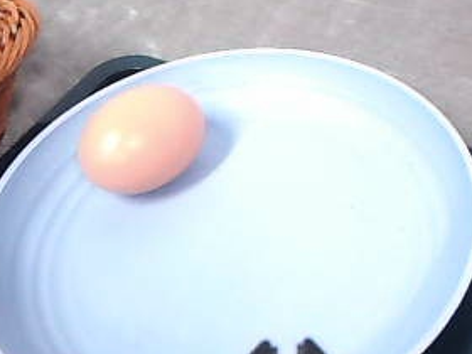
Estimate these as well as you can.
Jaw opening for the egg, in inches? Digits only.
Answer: 2.2
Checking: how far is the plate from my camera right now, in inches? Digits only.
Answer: 12.5
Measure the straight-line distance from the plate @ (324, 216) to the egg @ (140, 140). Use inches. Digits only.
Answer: 3.2
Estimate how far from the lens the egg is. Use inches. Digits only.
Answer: 12.2
